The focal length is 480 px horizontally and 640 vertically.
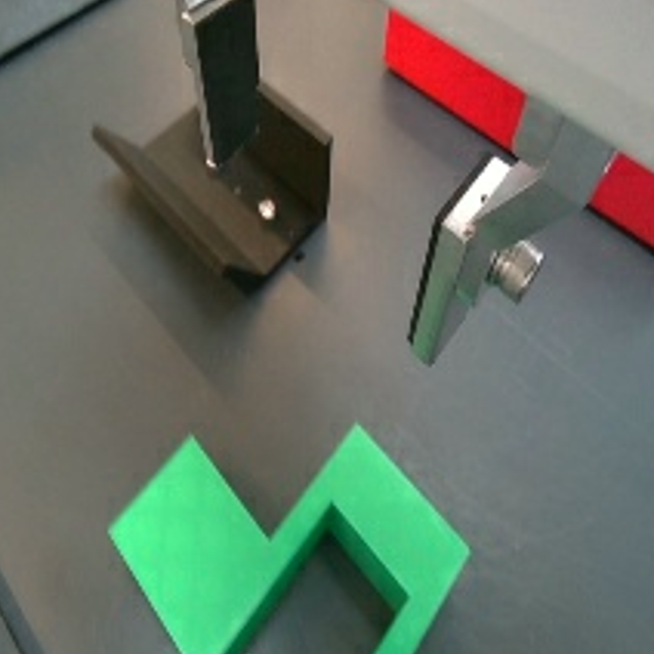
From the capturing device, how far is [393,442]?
248 millimetres

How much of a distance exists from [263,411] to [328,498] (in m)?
0.062

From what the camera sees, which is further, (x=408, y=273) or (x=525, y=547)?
(x=408, y=273)

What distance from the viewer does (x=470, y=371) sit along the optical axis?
268 mm

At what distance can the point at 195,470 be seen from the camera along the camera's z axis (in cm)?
20.5

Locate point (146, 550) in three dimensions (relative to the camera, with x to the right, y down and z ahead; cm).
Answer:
(-7.3, 6.8, 19.0)

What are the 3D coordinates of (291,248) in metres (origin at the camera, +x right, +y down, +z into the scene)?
(-0.022, -0.036, 0.291)

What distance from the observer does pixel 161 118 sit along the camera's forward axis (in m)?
0.344

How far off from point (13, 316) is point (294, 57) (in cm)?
24.9

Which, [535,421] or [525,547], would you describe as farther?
[535,421]

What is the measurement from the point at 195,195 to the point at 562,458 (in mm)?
238

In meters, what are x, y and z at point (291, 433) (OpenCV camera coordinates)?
(-0.018, 0.041, 0.247)

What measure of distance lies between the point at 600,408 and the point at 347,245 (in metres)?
0.155

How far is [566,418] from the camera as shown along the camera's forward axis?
259 millimetres

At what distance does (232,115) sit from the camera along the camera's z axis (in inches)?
6.85

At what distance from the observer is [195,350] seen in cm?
26.5

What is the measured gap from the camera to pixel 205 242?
0.818 ft

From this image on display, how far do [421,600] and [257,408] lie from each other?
0.351ft

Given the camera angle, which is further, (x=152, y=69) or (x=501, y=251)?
(x=152, y=69)

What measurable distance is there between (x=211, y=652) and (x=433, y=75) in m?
0.311

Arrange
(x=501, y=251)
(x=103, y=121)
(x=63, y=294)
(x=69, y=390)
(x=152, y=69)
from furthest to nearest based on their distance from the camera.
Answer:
1. (x=152, y=69)
2. (x=103, y=121)
3. (x=63, y=294)
4. (x=69, y=390)
5. (x=501, y=251)

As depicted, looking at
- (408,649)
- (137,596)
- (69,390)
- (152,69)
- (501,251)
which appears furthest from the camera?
(152,69)

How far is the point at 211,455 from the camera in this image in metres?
0.240
